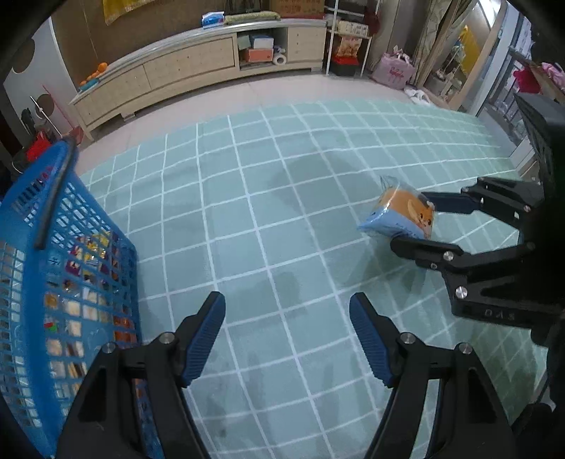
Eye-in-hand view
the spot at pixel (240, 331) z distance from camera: 0.154 m
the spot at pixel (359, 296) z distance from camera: 0.106 m
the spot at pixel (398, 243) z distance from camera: 0.137 m
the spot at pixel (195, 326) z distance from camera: 0.080 m
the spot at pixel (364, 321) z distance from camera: 0.090 m
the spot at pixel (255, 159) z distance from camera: 0.226 m
